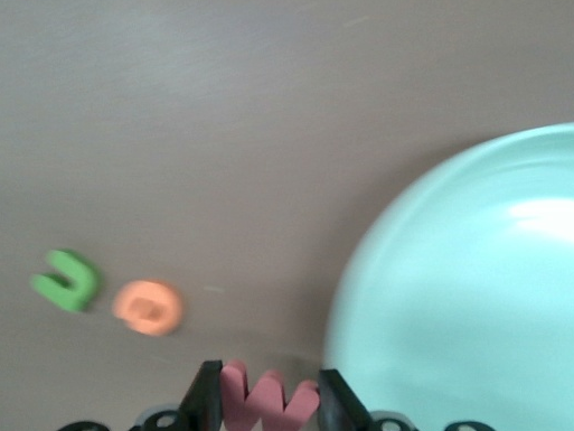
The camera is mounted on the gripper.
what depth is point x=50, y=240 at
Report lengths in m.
Point x=50, y=240 is at a depth of 0.211 meters.
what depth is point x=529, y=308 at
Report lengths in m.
Point x=529, y=308 is at a depth of 0.195 meters.
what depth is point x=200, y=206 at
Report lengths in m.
Point x=200, y=206 is at a depth of 0.206 meters.
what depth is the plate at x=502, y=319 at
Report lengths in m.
The plate at x=502, y=319 is at a depth of 0.196 meters.
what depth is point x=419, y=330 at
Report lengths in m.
Point x=419, y=330 is at a depth of 0.197 meters.
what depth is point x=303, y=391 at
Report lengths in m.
Point x=303, y=391 is at a depth of 0.140 meters.
